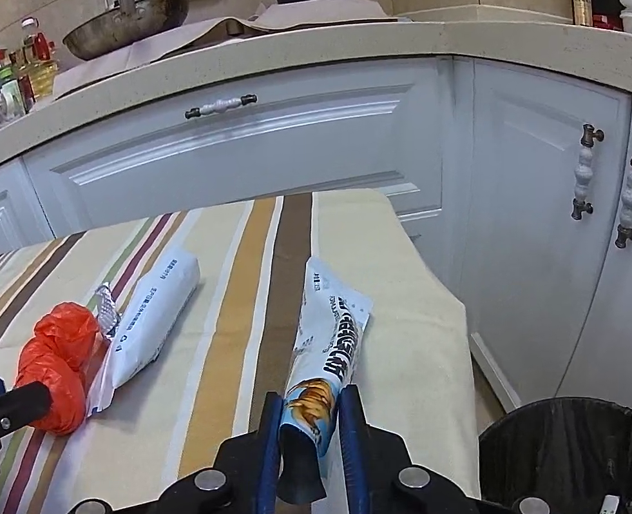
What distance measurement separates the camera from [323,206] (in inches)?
14.85

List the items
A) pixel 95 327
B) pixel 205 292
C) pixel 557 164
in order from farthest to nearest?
pixel 557 164, pixel 205 292, pixel 95 327

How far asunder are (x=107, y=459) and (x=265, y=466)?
13.4 cm

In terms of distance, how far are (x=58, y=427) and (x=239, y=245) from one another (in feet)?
0.68

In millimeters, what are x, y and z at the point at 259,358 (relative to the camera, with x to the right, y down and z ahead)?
(-31, 56, 211)

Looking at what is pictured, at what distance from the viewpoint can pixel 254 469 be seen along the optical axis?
0.08 meters

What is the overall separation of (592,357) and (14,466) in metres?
0.62

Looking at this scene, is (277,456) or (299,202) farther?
(299,202)

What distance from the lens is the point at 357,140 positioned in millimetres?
687

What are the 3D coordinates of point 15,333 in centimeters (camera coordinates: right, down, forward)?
(-26.5, 5.8, 27.0)

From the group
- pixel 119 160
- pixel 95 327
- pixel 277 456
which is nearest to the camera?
pixel 277 456

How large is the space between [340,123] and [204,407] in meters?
0.58

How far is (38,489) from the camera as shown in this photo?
142 millimetres

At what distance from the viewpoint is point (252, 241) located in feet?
1.09

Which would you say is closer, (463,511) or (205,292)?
(463,511)

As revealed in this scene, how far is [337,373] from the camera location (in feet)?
0.42

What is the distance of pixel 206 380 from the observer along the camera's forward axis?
202 millimetres

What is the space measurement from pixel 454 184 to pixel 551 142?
0.31 metres

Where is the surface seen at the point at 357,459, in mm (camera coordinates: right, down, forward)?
(10, 46, 81)

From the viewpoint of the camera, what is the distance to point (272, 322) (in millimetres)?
237

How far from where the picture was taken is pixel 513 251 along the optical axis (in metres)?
0.61

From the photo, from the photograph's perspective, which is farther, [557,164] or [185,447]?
[557,164]

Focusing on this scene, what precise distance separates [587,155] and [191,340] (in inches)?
16.96
